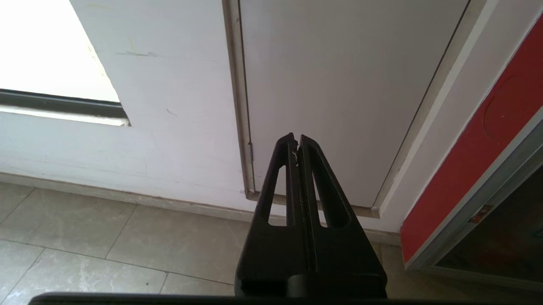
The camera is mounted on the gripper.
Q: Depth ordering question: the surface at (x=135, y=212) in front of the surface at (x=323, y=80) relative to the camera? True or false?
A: false
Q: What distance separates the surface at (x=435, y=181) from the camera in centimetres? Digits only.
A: 88.8
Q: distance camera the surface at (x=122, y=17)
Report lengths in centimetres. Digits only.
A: 71.6
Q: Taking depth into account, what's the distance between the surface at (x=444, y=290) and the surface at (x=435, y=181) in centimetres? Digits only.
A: 54.0
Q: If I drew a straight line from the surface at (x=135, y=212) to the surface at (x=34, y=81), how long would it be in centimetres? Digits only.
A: 67.6
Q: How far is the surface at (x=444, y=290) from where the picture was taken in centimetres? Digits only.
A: 111.1
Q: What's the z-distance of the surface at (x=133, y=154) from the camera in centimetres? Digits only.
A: 113.0
